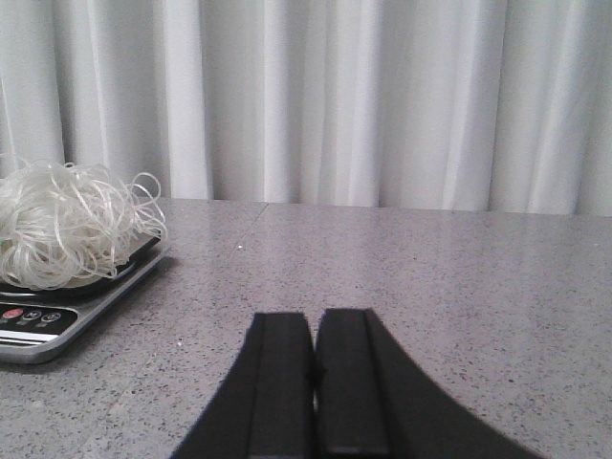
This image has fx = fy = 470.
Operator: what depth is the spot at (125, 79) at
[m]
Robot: 0.712 meters
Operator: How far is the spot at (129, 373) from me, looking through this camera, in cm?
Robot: 30.6 centimeters
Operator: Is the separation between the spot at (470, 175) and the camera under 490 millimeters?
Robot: nope
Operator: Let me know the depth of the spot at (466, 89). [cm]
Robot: 65.3 centimeters
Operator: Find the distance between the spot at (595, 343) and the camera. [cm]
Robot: 35.0 centimeters
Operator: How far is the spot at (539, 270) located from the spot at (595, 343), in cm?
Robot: 14.3 centimeters
